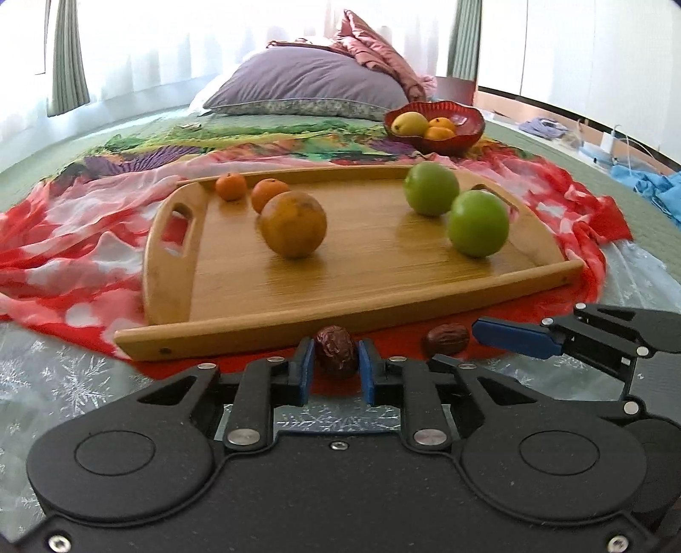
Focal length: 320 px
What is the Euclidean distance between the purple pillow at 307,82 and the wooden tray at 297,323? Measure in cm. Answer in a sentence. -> Taking depth into account, the purple pillow at 307,82 and the wooden tray at 297,323 are 90.9 cm apart.
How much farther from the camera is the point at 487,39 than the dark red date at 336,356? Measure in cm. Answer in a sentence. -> Subtracting the depth of the dark red date at 336,356 from that of the point at 487,39 gives 112.6 cm.
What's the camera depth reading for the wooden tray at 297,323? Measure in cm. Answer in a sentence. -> Relative to the camera, the wooden tray at 297,323 sits at a depth of 17.1 cm.
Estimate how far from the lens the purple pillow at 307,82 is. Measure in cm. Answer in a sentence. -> The camera is separated from the purple pillow at 307,82 by 85.3 cm.
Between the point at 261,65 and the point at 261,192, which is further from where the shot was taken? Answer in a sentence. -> Out of the point at 261,192 and the point at 261,65, the one further from the camera is the point at 261,65.
